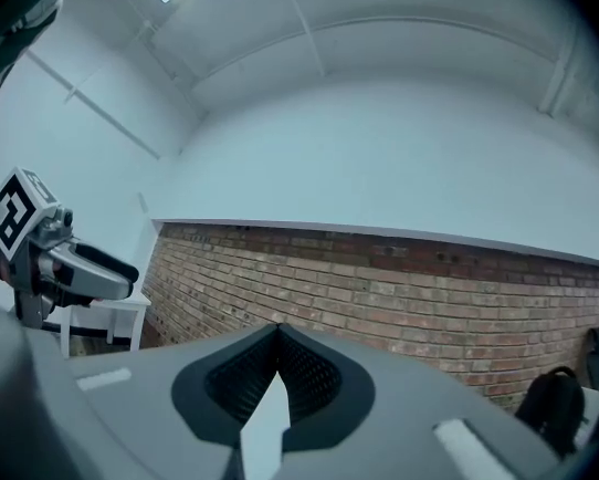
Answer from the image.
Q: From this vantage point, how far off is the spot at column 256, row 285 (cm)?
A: Approximately 89.0 centimetres
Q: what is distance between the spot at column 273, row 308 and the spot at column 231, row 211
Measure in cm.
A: Approximately 61.7 centimetres
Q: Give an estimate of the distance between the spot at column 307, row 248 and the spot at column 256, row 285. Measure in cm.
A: Approximately 35.2 centimetres
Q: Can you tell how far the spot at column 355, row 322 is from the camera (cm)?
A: Approximately 68.4 centimetres
